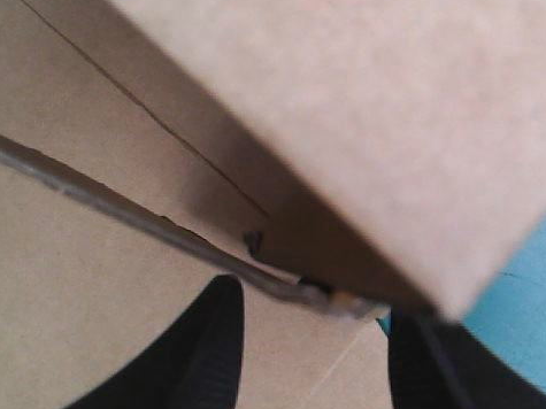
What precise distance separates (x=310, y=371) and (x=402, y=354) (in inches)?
6.37

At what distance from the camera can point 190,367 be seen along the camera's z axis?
0.085 metres

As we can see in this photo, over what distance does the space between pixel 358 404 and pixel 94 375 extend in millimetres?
128

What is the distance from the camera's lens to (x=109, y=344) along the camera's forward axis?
0.942ft

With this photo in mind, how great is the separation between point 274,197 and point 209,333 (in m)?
0.173

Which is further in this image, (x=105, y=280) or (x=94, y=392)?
(x=105, y=280)

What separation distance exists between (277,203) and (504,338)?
0.114 meters

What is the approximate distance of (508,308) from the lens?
239mm

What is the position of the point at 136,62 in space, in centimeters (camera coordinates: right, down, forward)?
(-6.8, -7.1, 28.7)

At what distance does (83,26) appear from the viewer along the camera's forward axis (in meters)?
0.295

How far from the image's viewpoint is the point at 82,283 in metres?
0.292

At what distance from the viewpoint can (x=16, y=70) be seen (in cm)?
30.6

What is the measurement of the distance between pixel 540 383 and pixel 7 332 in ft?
0.829

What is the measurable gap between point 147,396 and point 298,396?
196mm

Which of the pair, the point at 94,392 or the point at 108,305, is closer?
the point at 94,392

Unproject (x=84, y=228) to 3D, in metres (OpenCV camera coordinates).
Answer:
(-0.093, 0.011, 0.291)

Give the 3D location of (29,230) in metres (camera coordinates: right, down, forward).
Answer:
(-0.123, 0.013, 0.300)

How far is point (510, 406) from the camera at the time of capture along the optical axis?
74mm

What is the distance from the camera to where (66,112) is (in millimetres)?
297

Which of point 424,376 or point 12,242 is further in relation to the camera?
point 12,242

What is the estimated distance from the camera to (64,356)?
0.293 m
